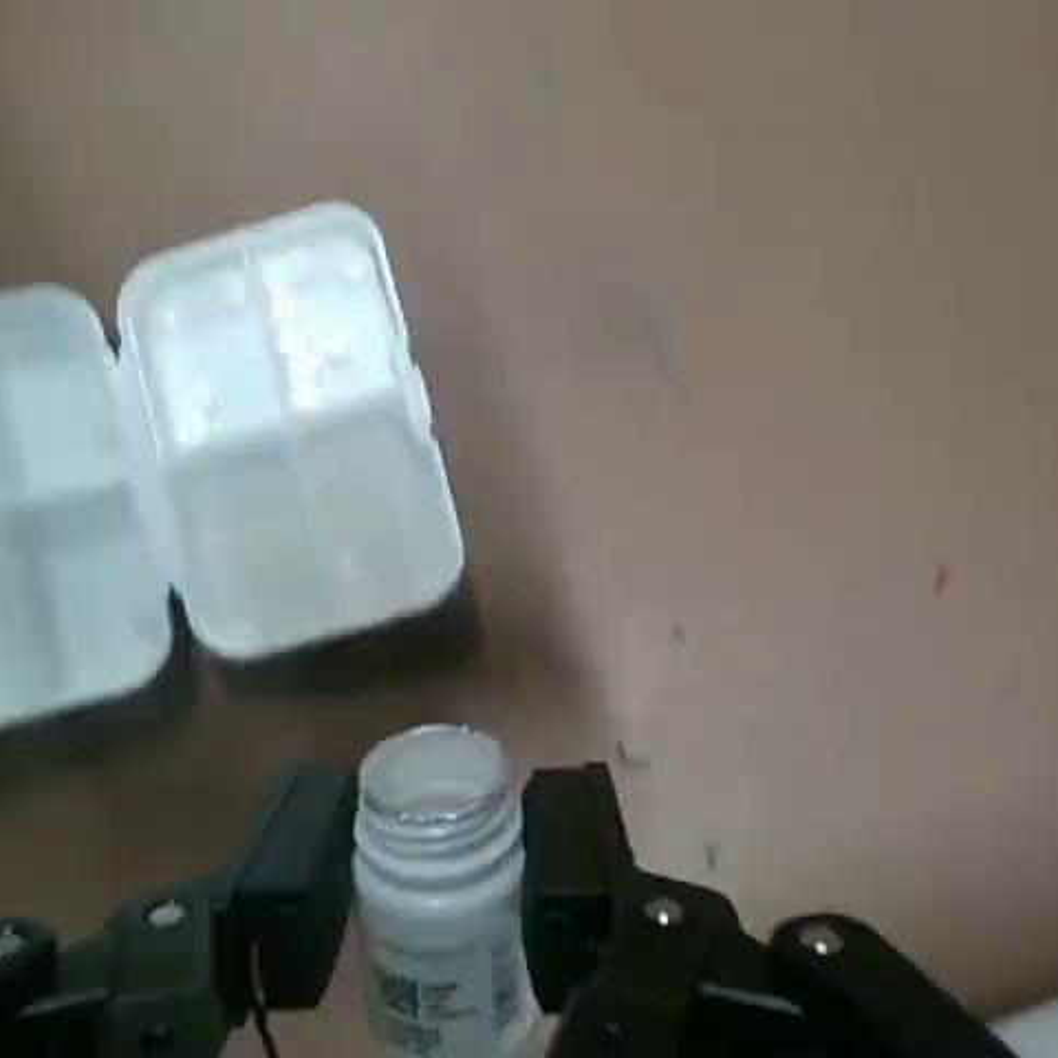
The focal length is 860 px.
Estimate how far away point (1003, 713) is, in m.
0.241
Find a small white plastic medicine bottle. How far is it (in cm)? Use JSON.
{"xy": [439, 858], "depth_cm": 12.0}
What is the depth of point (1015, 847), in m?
0.238
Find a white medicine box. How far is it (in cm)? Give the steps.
Position in the image: (23, 483)
Opposite edges: (57, 288), (152, 680)
Size in the image = sqrt((152 - 57)**2 + (680 - 288)**2) = 403 px
Physical size ~ 10.6 cm
Depth = focal length * physical size / size in the image = 860 * 10.6 / 403 = 22.6 cm
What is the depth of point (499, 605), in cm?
23.9
